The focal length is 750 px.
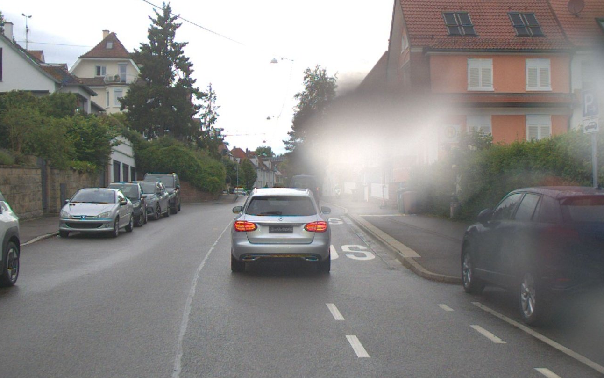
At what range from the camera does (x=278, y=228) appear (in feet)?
40.4

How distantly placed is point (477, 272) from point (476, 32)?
35334mm

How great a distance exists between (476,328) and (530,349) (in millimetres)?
1223

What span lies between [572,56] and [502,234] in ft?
120

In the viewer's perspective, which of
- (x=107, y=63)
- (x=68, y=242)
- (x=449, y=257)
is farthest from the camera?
(x=107, y=63)

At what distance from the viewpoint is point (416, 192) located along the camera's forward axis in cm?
3234

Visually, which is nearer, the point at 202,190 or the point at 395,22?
the point at 395,22

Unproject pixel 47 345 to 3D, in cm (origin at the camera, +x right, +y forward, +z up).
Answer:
(-241, 717, -142)

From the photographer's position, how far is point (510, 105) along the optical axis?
138 ft

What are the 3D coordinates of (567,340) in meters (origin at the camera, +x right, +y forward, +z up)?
(2.64, 7.53, -1.43)

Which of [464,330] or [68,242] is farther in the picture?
[68,242]

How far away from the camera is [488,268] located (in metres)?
10.1

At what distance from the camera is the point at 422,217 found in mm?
28495

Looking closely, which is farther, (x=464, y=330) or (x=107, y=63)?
(x=107, y=63)

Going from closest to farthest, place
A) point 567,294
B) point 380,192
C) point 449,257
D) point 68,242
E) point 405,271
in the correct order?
point 567,294 → point 405,271 → point 449,257 → point 68,242 → point 380,192

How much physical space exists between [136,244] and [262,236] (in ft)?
26.2

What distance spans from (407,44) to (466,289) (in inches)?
1475

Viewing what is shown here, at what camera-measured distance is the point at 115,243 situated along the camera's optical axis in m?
20.1

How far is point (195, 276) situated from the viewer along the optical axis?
12.5 m

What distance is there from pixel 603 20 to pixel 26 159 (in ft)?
112

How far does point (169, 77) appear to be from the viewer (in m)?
60.2

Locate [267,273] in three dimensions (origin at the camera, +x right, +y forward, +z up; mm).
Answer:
(-565, 12587, -1349)

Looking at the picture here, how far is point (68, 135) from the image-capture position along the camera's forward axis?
130 feet
